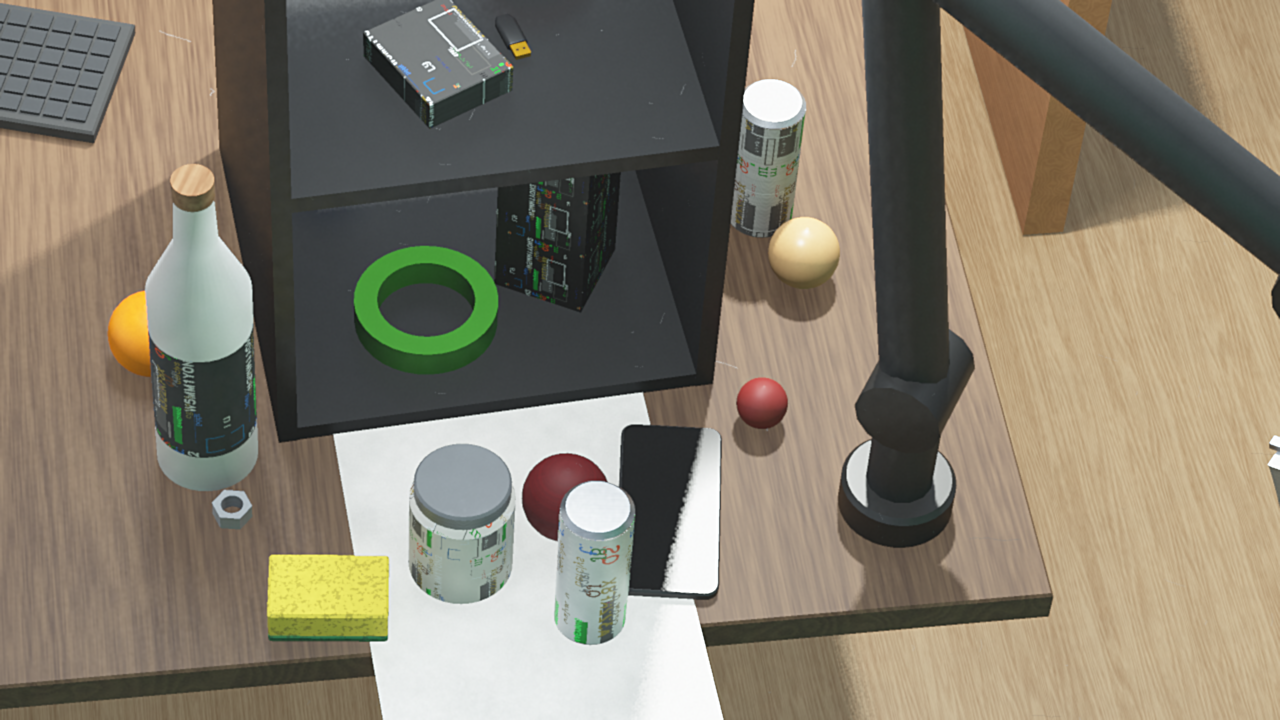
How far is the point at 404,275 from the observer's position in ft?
9.391

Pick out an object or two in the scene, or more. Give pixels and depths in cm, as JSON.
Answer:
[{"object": "ball", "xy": [804, 253], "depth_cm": 287.2}, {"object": "bottle", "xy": [201, 346], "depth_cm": 262.3}]

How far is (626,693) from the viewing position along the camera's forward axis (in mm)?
2651

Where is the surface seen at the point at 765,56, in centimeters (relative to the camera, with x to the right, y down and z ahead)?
(10.5, -25.5, 308.0)

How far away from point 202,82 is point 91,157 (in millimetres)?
122

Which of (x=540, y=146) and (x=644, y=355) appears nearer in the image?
(x=540, y=146)

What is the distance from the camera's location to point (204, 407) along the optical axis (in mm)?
2675

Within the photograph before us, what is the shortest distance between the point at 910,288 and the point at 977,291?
1316mm

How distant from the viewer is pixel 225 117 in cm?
287.3

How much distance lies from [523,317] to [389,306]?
105mm

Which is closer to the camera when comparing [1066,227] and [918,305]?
[918,305]

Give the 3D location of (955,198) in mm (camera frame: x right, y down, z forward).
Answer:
(340, -174, 3952)

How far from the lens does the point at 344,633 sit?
2658 mm

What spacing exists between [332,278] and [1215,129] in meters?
0.795

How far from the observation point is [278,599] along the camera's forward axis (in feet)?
8.689

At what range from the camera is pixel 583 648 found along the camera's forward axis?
8.775 ft

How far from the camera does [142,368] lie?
109.72 inches

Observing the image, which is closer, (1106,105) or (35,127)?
(1106,105)
